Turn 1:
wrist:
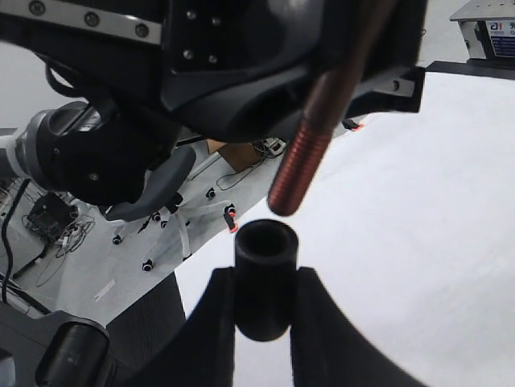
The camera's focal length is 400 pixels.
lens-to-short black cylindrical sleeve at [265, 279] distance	10.0 centimeters
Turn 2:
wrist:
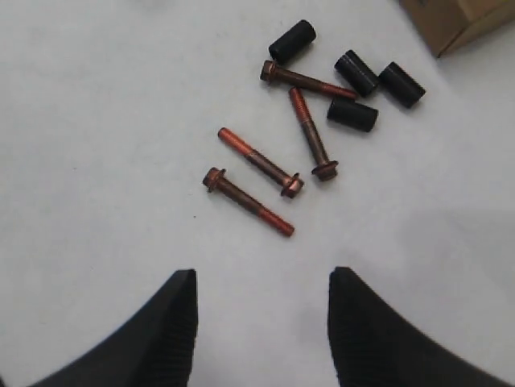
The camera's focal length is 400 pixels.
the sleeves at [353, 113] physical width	1.8 centimeters
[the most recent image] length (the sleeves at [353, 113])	3.4 centimeters
